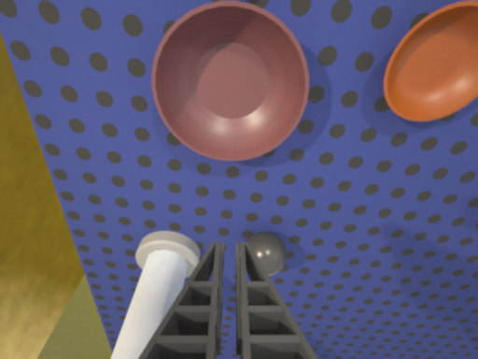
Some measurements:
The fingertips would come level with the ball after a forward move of 14 centimetres.
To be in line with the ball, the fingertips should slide 4 centimetres to the right.
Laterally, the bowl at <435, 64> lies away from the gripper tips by 18 centimetres to the right.
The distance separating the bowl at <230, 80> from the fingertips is 18 centimetres.
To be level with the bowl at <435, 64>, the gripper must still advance 18 centimetres.
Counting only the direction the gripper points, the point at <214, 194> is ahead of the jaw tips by 19 centimetres.
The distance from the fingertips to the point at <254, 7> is 17 centimetres.
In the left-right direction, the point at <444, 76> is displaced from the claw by 19 centimetres to the right.
